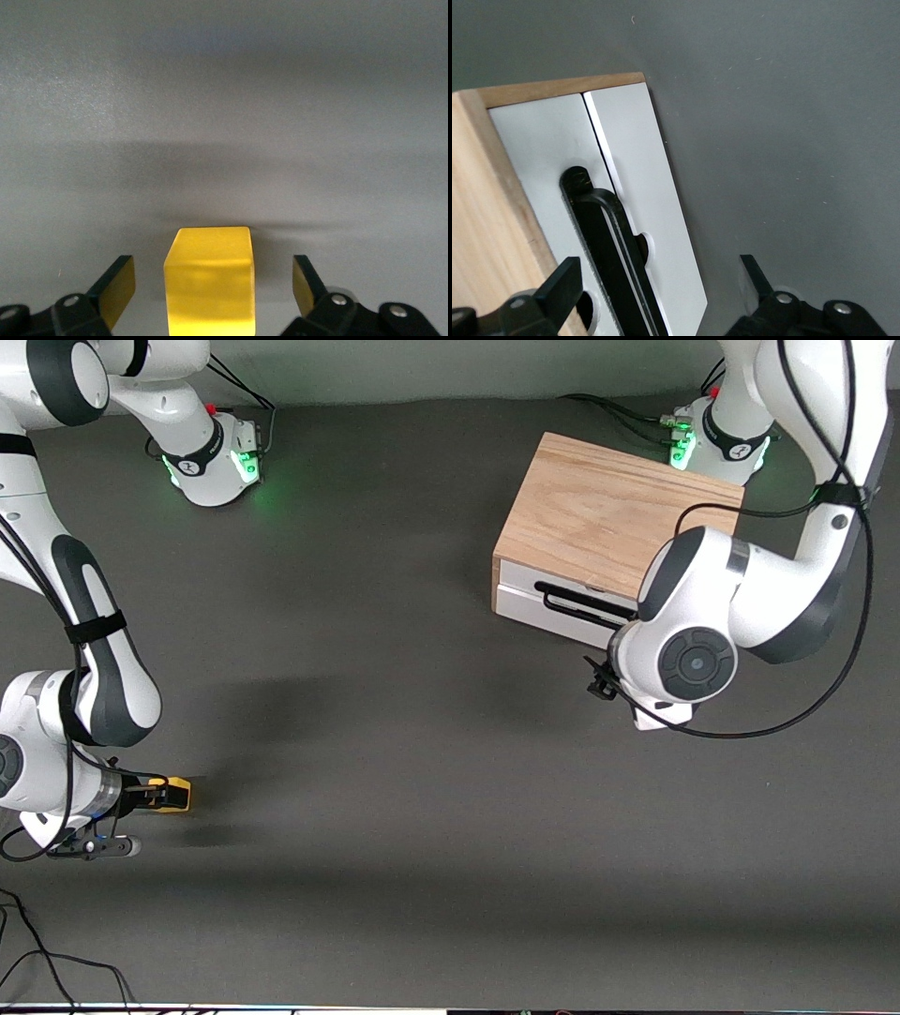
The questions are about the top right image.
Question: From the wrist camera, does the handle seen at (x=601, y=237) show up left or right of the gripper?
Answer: left

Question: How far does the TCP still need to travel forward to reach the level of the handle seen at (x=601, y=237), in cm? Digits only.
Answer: 5.5

